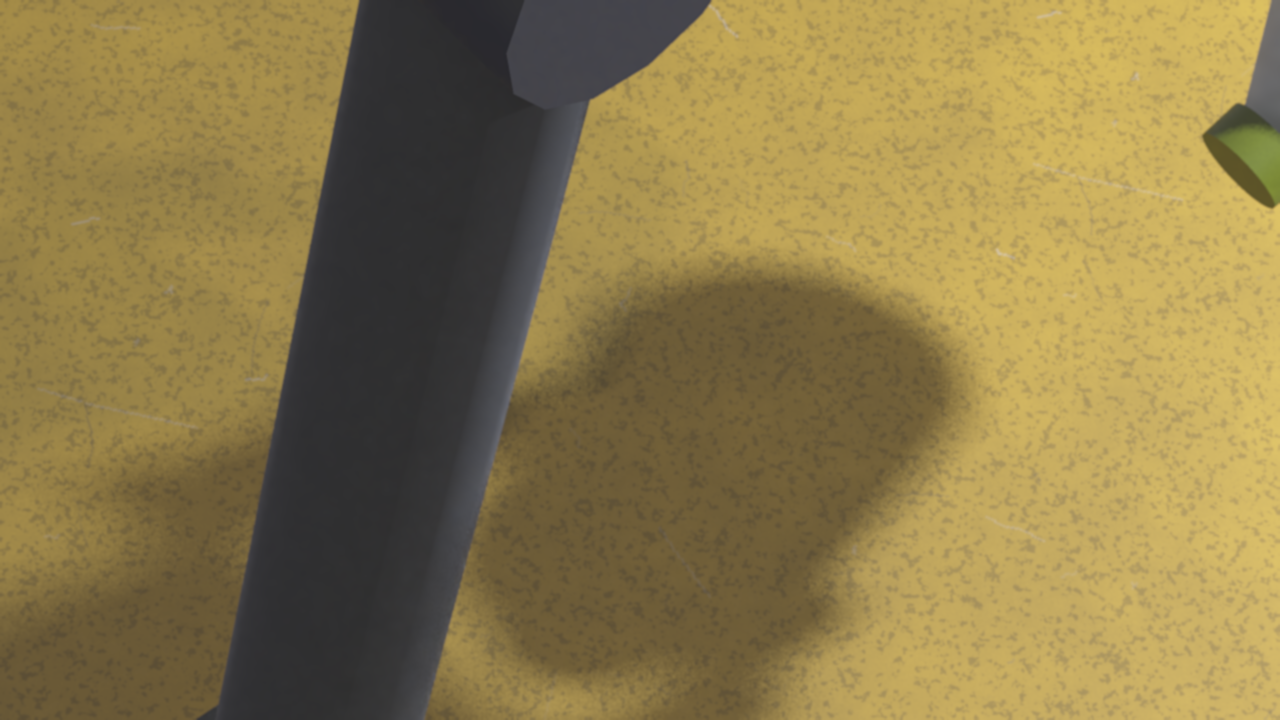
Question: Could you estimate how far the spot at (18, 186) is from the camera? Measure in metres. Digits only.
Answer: 1.36

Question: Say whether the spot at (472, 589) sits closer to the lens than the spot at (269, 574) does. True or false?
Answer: False

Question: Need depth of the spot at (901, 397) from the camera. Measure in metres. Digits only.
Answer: 1.35

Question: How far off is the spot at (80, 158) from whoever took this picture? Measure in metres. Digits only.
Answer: 1.37

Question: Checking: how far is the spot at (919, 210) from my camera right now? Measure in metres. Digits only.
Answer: 1.39

